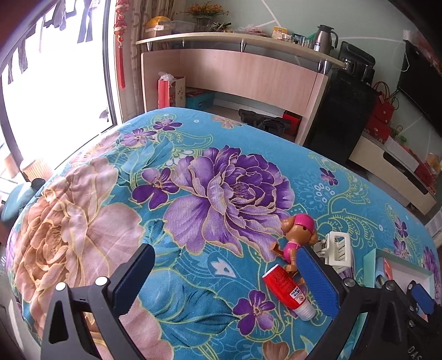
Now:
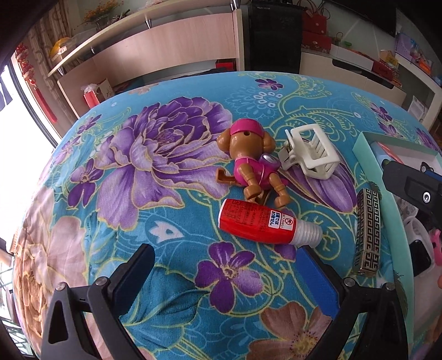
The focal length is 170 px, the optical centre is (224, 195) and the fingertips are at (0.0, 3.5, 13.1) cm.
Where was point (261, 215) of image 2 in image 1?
[290, 286]
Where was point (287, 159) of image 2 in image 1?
[319, 252]
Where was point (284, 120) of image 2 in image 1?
[328, 217]
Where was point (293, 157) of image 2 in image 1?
[324, 253]
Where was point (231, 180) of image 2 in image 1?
[280, 253]
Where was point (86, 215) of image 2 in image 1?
[150, 218]
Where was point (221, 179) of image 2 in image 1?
[274, 250]
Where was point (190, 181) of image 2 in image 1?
[251, 240]
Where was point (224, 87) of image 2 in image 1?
[295, 163]
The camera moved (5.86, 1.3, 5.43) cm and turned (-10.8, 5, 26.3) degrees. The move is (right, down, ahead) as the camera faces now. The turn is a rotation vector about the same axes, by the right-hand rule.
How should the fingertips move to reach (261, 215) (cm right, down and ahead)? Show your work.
In image 1: (290, 286)
Lens distortion: too large to triangulate
Depth ≈ 10.9 cm
Right of the camera = (x − centre x) × depth / focal length = (261 − 224) × 10.9 / 170 = 2.4 cm
Down from the camera = (y − centre y) × depth / focal length = (215 − 195) × 10.9 / 170 = 1.3 cm
From the fingertips = (right, down, depth) − fingertips = (2.4, 1.3, 10.9) − (0.0, 3.5, 13.1) = (2.4, -2.2, -2.2) cm
Between the fingers? no
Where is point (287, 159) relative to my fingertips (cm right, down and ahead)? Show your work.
In image 1: (319, 252)
Lens distortion: too large to triangulate
Depth ≈ 14.6 cm
Right of the camera ≈ 5.9 cm
Down from the camera ≈ -3.2 cm
From the fingertips = (right, down, depth) − fingertips = (5.9, -3.2, 14.6) − (0.0, 3.5, 13.1) = (5.9, -6.7, 1.5) cm
Between the fingers? no
